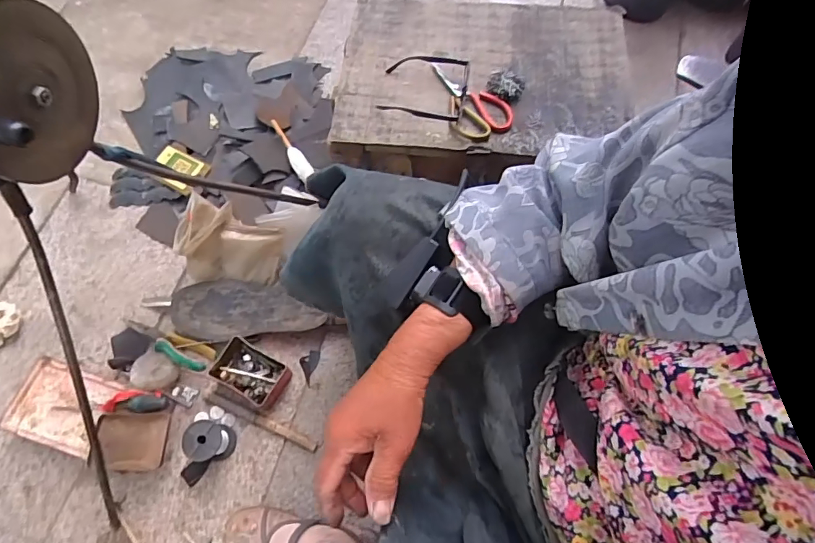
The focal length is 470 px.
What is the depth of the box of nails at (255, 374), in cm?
81.8
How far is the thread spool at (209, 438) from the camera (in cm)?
74.9
